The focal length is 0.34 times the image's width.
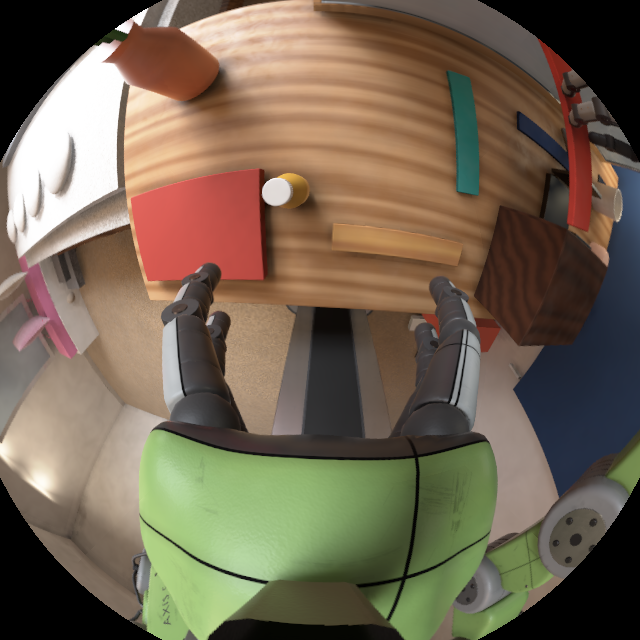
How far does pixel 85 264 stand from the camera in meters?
1.105

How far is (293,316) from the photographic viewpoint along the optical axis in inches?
54.04

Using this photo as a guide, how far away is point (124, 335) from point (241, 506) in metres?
2.559

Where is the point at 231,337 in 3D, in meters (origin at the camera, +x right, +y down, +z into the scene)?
(-0.657, 0.130, 1.500)

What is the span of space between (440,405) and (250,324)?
146.8 cm

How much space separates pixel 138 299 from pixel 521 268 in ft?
7.040

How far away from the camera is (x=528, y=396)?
68.1cm

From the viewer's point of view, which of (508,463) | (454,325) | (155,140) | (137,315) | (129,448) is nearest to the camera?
(454,325)

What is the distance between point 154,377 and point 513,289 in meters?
2.923

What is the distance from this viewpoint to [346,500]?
2.3 centimetres

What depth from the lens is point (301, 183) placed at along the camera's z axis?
256 millimetres

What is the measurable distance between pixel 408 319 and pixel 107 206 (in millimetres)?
1724

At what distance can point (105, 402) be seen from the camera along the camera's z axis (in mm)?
2135

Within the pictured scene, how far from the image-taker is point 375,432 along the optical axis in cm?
42.8

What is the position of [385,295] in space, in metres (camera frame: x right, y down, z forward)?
(0.134, -0.050, 0.425)

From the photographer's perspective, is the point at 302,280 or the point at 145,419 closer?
the point at 302,280

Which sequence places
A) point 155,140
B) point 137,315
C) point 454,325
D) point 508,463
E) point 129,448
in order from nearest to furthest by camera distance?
point 454,325, point 155,140, point 508,463, point 137,315, point 129,448

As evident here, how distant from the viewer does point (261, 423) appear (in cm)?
226.1

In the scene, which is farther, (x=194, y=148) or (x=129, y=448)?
(x=129, y=448)

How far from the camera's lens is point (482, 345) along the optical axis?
98.0 cm

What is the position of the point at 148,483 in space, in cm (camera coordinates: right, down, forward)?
(-3.1, 3.0, 2.2)

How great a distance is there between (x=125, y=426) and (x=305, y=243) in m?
4.276
